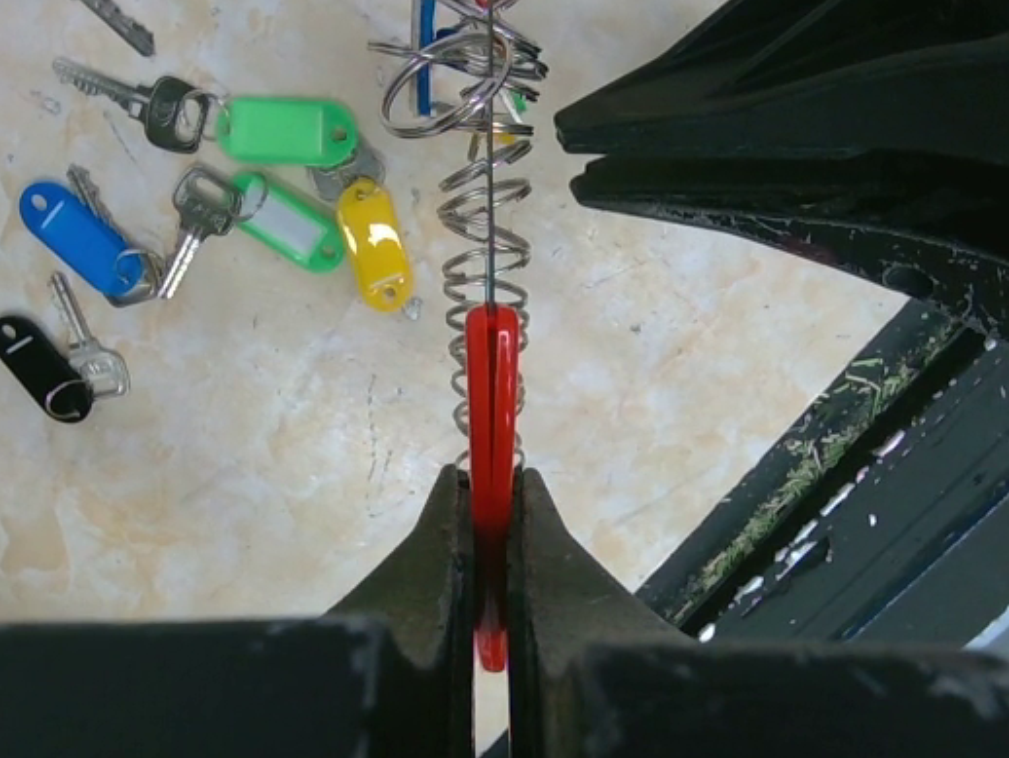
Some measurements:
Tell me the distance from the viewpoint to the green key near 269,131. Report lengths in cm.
26.6 cm
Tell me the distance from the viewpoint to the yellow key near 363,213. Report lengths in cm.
27.4 cm
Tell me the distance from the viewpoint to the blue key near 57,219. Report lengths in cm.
27.5 cm
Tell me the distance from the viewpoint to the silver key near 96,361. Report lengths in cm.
30.0 cm
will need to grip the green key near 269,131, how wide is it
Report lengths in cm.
2.2 cm
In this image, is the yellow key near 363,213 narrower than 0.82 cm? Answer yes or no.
no
